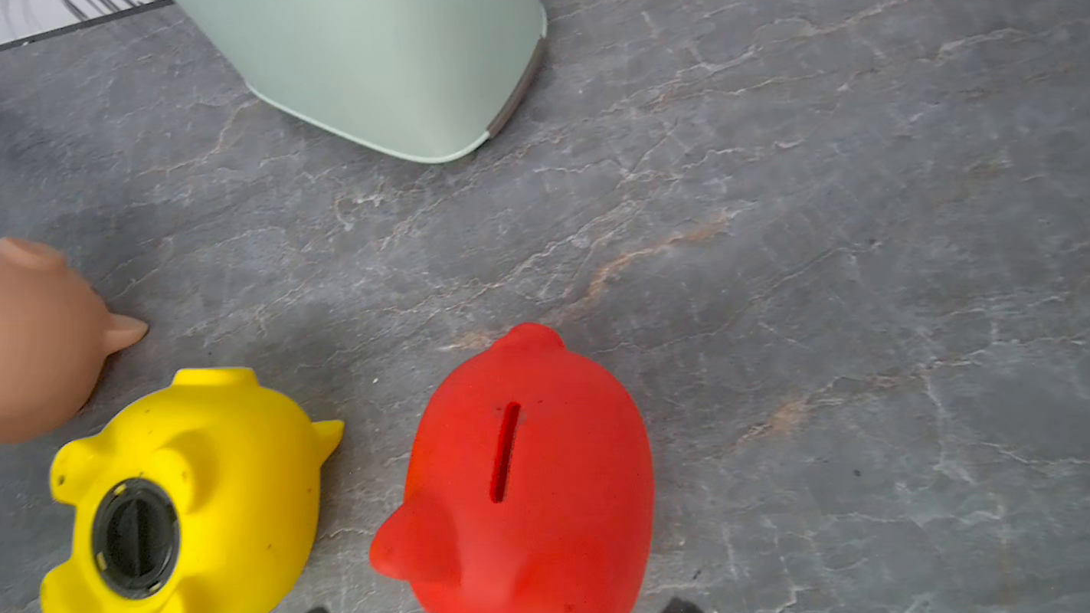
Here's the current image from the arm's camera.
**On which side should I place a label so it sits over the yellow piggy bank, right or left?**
left

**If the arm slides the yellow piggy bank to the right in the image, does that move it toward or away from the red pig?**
toward

